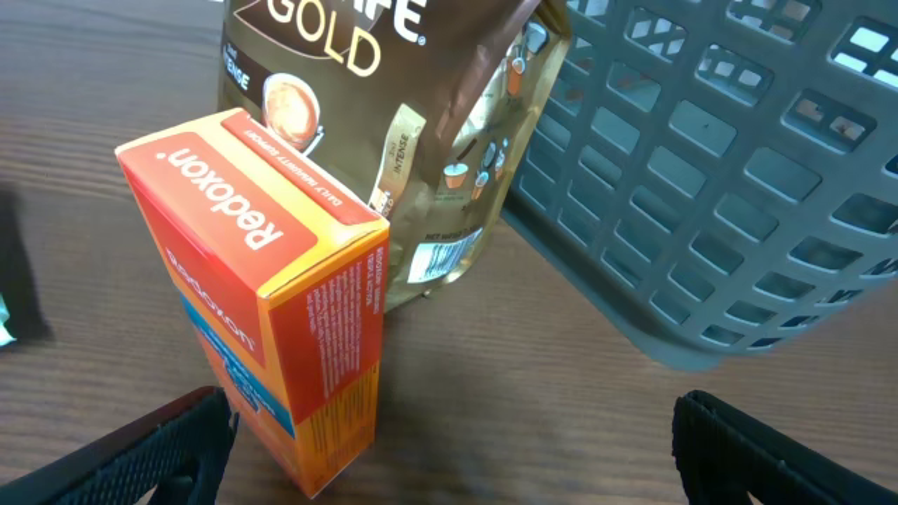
What distance is the orange Redoxon box at (267, 293) from the robot's fingertips? (in millimeters) Answer in a sentence.
Answer:
The distance from the fingertips to the orange Redoxon box at (267, 293) is 46mm.
